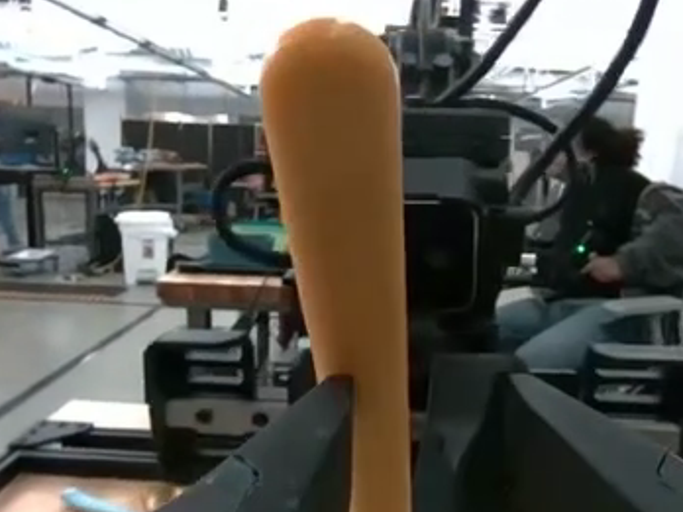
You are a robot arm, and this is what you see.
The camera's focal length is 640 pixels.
> please estimate depth for the point at (32, 181)
About 5.21 meters.
> Where along the depth axis is the point at (97, 204), counting from the camera?
About 5.33 meters.
> How much distance lies between the point at (32, 181) and the point at (313, 499), point to point?
About 5.73 meters.
> What's the distance from my viewpoint to the point at (12, 424)?
About 2.69 meters.
